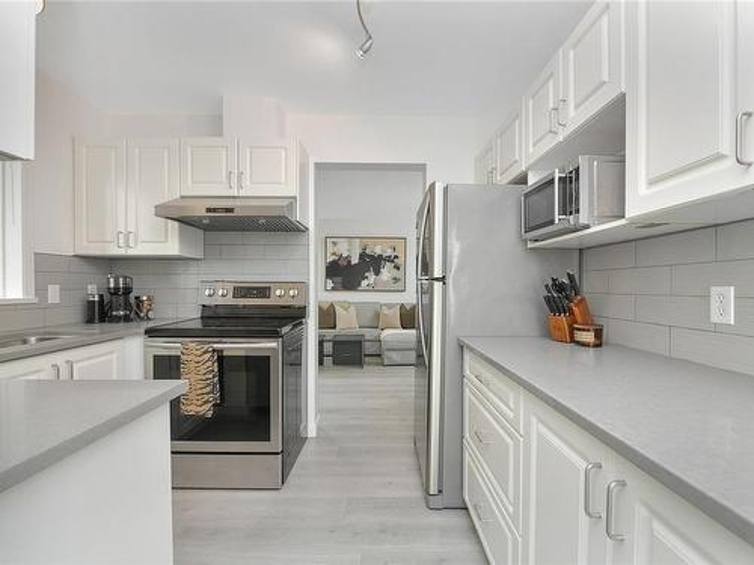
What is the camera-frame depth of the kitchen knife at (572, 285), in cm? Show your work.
Opposite edges: (570, 271), (575, 296)
Actual size across the view ~ 12.2 cm
Size in pixels = sqrt((575 - 570)**2 + (296 - 271)**2) = 25 px
Focal length ~ 440 px
Distance = focal length * actual size / size in pixels = 440 * 12.2 / 25 = 214.7 cm
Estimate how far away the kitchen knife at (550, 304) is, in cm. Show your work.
Opposite edges: (547, 294), (555, 315)
Actual size across the view ~ 10.5 cm
Size in pixels = sqrt((555 - 547)**2 + (315 - 294)**2) = 22 px
Distance = focal length * actual size / size in pixels = 440 * 10.5 / 22 = 210.0 cm
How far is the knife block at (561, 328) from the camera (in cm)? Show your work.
Opposite edges: (560, 314), (560, 342)
Actual size across the view ~ 12.9 cm
Size in pixels = 342 - 314 = 28 px
Distance = focal length * actual size / size in pixels = 440 * 12.9 / 28 = 202.7 cm
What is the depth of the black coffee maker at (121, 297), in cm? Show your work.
Opposite edges: (119, 274), (119, 321)
Actual size across the view ~ 31.6 cm
Size in pixels = 321 - 274 = 47 px
Distance = focal length * actual size / size in pixels = 440 * 31.6 / 47 = 295.8 cm
